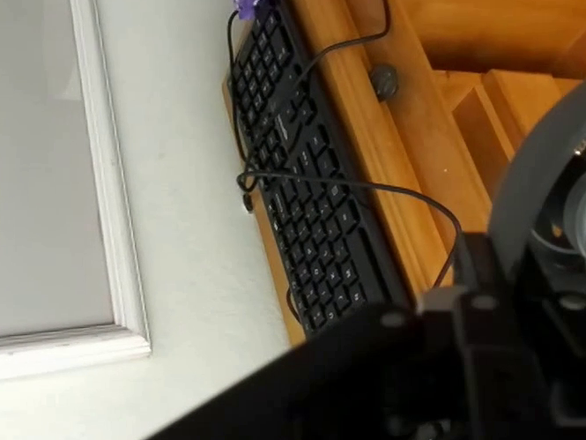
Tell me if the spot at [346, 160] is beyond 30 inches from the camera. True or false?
False.
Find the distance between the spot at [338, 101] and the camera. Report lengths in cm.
49.7 centimeters.
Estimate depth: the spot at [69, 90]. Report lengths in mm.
704 millimeters.
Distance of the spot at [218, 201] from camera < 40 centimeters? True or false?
False.
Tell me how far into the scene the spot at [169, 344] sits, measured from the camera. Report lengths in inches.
24.2 inches.
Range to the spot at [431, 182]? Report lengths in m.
0.469 meters.
